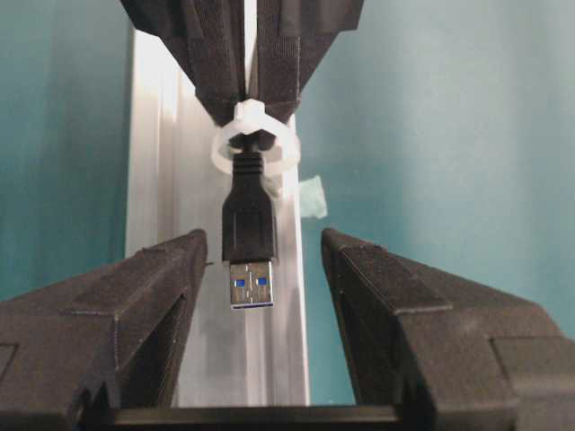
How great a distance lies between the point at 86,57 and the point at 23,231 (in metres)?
0.078

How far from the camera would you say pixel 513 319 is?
3.28 inches

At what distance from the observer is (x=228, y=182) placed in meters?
0.207

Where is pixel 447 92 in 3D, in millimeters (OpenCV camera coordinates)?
(70, -49, 233)

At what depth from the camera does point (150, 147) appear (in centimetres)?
21.3

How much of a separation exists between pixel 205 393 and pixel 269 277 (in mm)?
66

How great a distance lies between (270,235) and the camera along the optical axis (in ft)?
0.473

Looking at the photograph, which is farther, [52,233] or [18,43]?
[18,43]

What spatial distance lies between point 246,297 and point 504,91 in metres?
0.155

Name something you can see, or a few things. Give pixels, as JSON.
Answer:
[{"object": "white ring", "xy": [255, 149]}]

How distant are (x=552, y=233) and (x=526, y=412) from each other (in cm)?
16.4

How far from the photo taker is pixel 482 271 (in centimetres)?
21.1

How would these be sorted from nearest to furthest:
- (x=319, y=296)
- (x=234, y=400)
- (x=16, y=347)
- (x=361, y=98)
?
(x=16, y=347) < (x=234, y=400) < (x=319, y=296) < (x=361, y=98)

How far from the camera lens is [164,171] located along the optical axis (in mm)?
210

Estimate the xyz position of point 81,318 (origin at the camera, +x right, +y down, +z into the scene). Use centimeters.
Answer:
(-2.9, 1.6, 8.5)

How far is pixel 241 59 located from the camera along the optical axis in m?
0.139

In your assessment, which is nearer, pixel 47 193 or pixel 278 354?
pixel 278 354

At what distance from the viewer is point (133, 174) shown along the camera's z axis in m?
0.209
